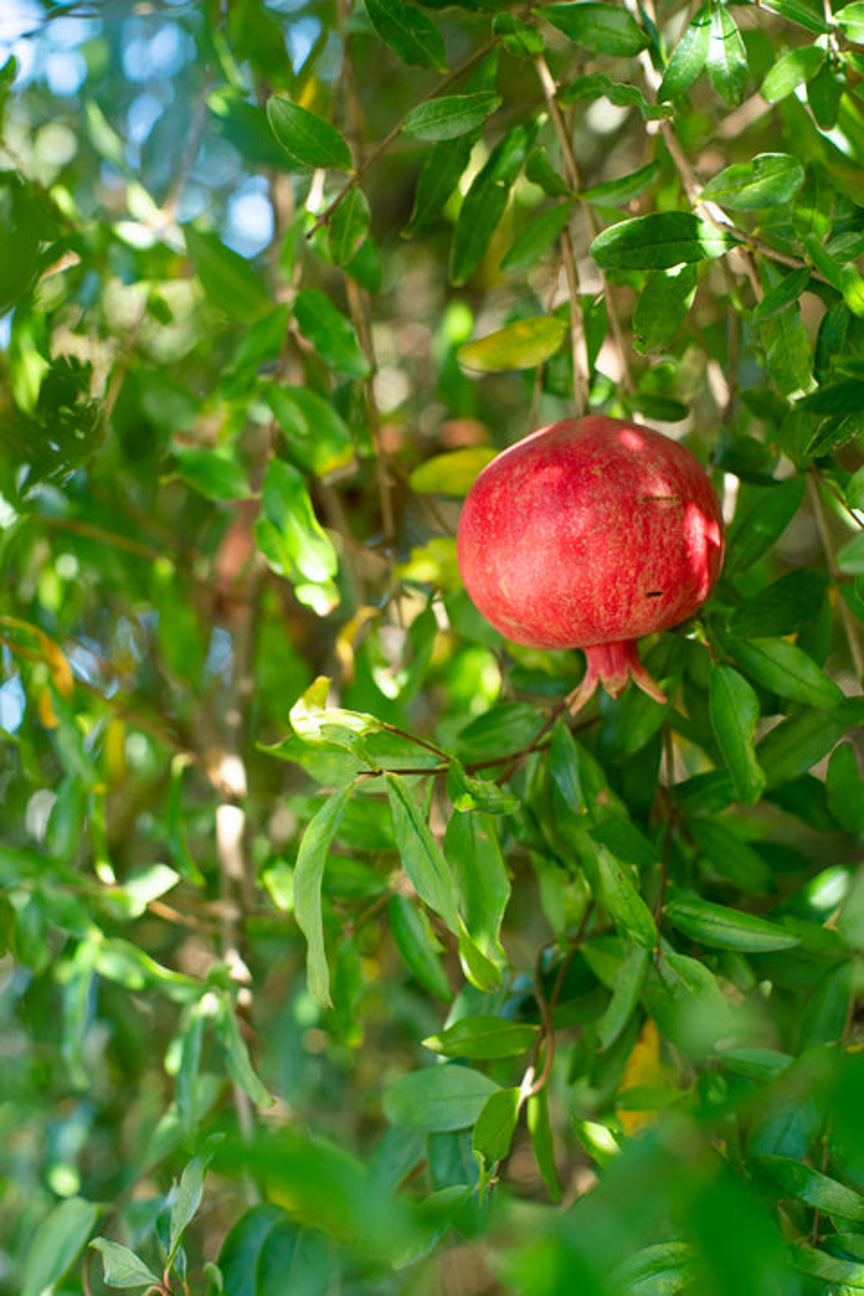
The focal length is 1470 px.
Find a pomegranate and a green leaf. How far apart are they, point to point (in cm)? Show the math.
Pomegranate: pixel (591, 544), depth ~ 42.5 cm
Green leaf: pixel (312, 890), depth ~ 40.2 cm
Gap across the image ~ 12.4 cm
Depth gap = 42.5 - 40.2 = 2.3 cm
Distance = sqrt(gap across the image**2 + depth gap**2) = sqrt(12.4**2 + 2.3**2) = 12.6 cm
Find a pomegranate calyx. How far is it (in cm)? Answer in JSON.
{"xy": [612, 674], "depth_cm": 47.0}
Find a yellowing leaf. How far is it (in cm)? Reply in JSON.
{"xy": [515, 346], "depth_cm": 52.3}
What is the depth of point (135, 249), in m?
0.668
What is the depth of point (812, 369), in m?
0.438
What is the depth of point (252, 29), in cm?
63.9
